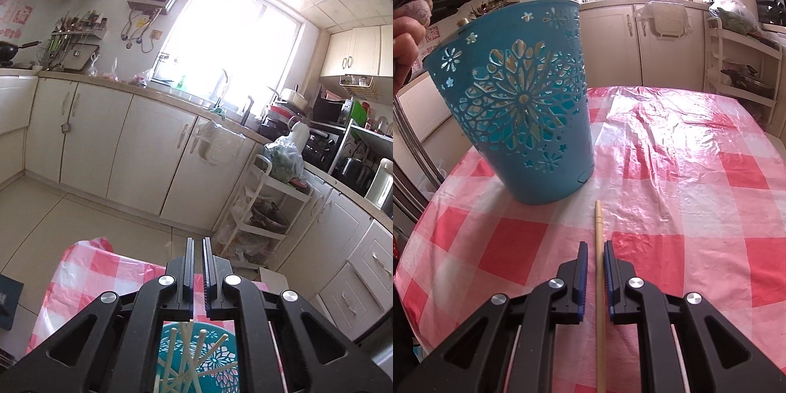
How far is the wooden chopstick @ (600, 272) away from the bench @ (702, 193)? Round it.
Answer: 4 inches
What depth does the camera see the teal cut-out basket @ (512, 100) at? Round it.
Answer: 4 inches
between the spot at pixel (673, 53) and the bench @ (702, 193) which is further from camera
Answer: the spot at pixel (673, 53)
Camera-to-wooden chopstick @ (600, 272) range? Round it.
Answer: 4 inches
does the spot at pixel (521, 169) sit closer to the lens than the spot at pixel (459, 229) does
Answer: yes
What depth would a depth sensor at the camera report for the spot at pixel (548, 149)? Round it.
Answer: 5 inches
How far away from the viewer does the spot at pixel (516, 183) sit? Round it.
Answer: 6 inches
